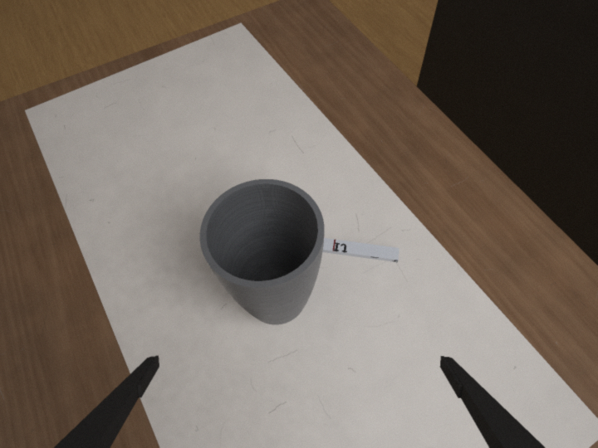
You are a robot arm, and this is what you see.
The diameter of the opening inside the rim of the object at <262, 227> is 7 centimeters.
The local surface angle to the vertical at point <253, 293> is 2 degrees.
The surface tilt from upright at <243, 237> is 7 degrees.
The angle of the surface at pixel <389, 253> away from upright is 90 degrees.
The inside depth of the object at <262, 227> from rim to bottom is 11 centimeters.
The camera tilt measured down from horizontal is 59 degrees.
